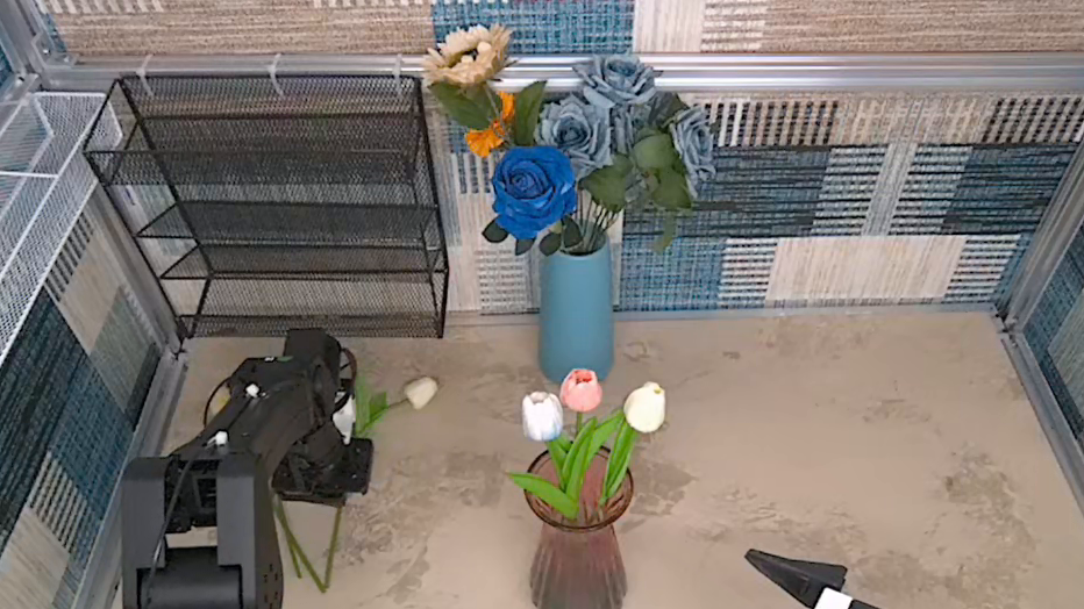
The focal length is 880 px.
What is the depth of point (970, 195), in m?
1.154
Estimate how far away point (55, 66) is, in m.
0.934
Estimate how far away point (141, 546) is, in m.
0.594
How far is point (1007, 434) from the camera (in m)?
1.123
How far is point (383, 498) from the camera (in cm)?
104.9
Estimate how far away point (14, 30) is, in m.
0.905
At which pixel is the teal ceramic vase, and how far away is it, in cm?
(577, 306), 106.8 cm
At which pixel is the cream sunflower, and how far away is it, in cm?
(466, 58), 86.9 cm
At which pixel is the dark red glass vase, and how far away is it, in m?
(578, 586), 0.870 m
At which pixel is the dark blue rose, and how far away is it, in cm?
(536, 187), 71.7 cm
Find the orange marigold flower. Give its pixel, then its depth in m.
(483, 142), 0.960 m
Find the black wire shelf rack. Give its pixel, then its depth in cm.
(262, 207), 112.8 cm
